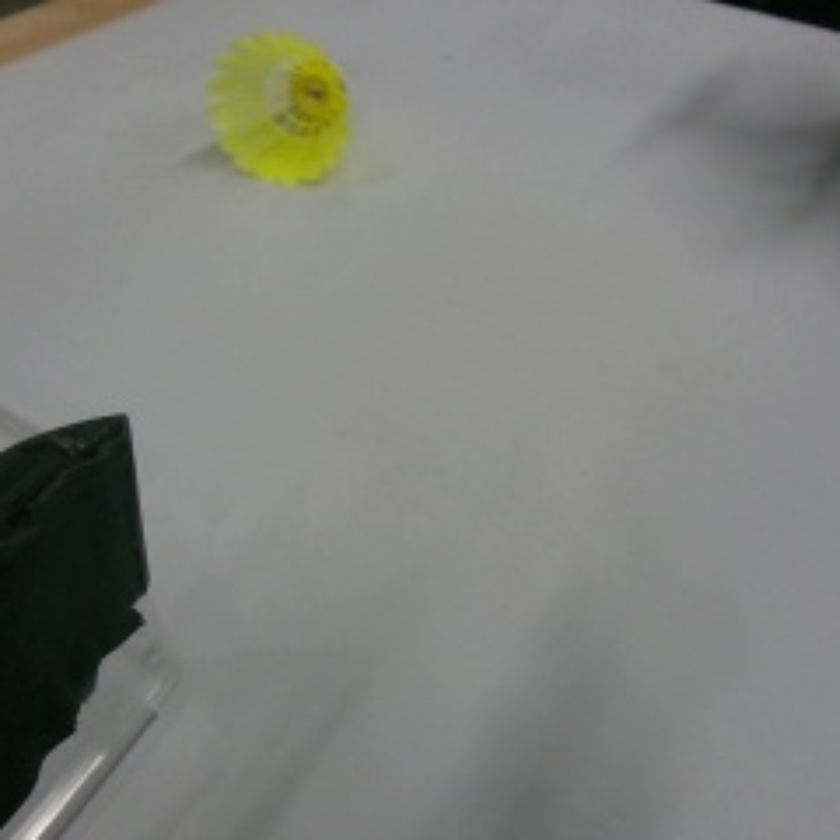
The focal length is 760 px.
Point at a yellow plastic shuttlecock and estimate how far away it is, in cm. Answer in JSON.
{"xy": [278, 89], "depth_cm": 33.7}
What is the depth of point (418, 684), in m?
0.199
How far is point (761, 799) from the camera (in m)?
0.187
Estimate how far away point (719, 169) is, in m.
0.387
